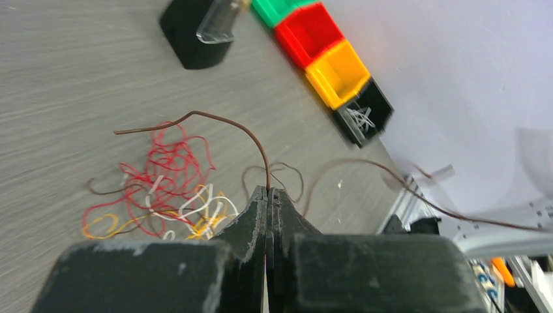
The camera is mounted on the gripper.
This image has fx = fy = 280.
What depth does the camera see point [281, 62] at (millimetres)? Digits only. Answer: 675
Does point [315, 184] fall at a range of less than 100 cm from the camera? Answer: Yes
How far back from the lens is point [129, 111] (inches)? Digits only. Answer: 15.9
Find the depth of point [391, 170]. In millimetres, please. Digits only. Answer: 830
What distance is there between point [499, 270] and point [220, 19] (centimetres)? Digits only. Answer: 125.1
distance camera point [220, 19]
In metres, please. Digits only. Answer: 0.443
